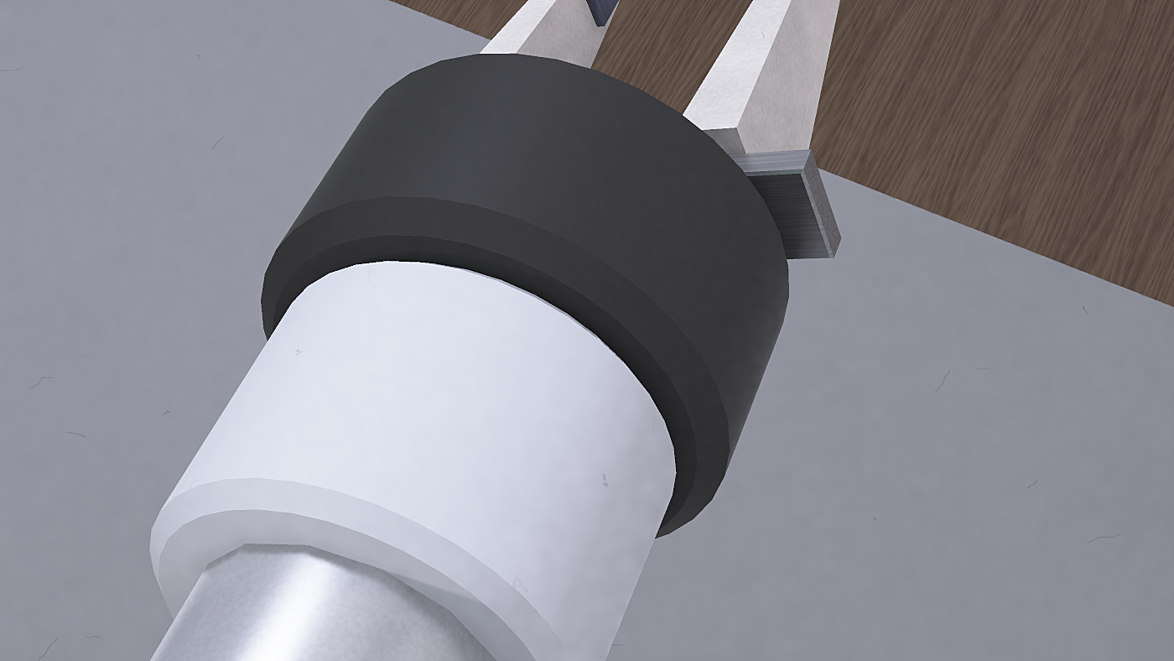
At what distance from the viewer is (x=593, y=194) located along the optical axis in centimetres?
27.9

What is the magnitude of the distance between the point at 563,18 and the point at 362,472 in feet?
0.50

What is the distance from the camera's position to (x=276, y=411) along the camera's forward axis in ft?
0.86

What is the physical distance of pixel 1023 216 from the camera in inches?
64.83

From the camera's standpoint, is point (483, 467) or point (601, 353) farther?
point (601, 353)

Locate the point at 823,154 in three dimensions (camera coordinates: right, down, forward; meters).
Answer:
(0.213, -0.159, 1.683)

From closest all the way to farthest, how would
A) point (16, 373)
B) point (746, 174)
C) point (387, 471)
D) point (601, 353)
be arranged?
1. point (387, 471)
2. point (601, 353)
3. point (746, 174)
4. point (16, 373)

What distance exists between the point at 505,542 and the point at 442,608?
13mm

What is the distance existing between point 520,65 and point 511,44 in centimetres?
6.7

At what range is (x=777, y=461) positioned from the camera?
65.6cm

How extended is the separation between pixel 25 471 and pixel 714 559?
0.24 metres

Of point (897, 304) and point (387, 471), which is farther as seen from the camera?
point (897, 304)

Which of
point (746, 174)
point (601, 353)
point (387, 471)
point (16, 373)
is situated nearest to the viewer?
point (387, 471)

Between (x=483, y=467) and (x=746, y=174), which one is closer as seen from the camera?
(x=483, y=467)

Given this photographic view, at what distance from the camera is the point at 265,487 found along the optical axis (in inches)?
9.86

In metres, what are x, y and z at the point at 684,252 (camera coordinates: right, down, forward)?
(0.015, -0.012, 0.284)

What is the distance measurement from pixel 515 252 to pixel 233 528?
5.7 cm

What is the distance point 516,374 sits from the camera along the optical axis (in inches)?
10.41

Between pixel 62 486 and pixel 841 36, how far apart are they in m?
1.23

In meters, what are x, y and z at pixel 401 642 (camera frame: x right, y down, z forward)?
(-0.025, 0.041, 0.247)

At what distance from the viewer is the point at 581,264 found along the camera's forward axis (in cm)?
27.3

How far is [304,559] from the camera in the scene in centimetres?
25.2

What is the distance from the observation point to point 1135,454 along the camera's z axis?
2.155ft
